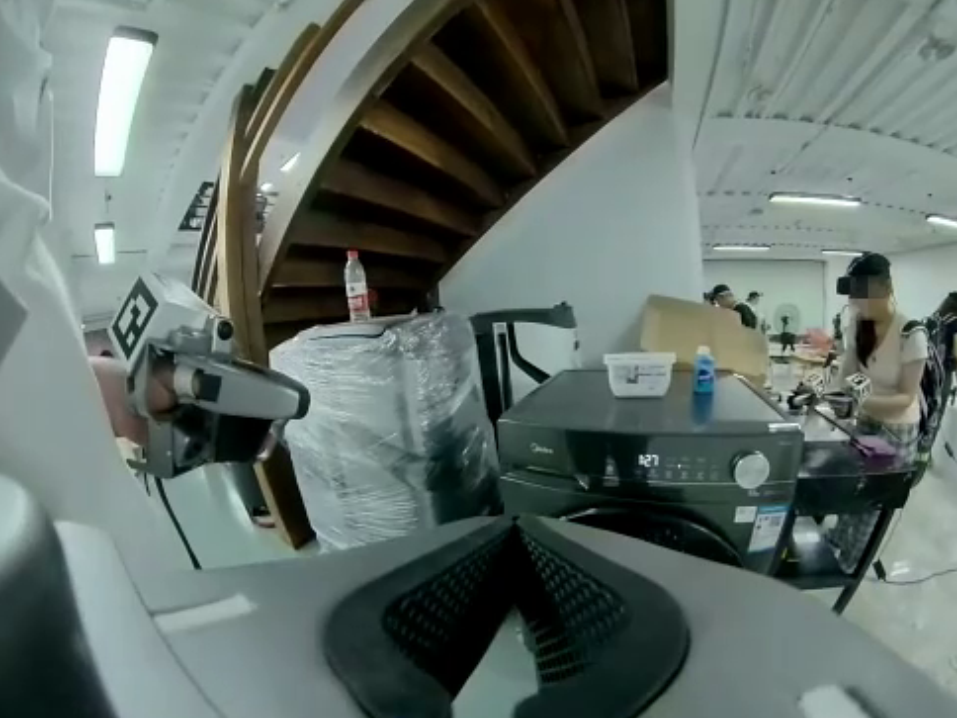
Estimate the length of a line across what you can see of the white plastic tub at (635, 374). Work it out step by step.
True size ~ 14.9 cm
Opposite edges: (608, 374), (671, 374)
Size in the image = 671 - 608 = 63 px
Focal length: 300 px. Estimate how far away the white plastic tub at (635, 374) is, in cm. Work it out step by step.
Distance from the camera = focal length * true size / size in the image = 300 * 14.9 / 63 = 71.0 cm
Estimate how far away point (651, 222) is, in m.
1.64
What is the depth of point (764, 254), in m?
4.52
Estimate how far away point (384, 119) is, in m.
0.83
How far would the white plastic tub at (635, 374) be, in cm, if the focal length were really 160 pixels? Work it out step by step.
Distance from the camera = focal length * true size / size in the image = 160 * 14.9 / 63 = 37.8 cm
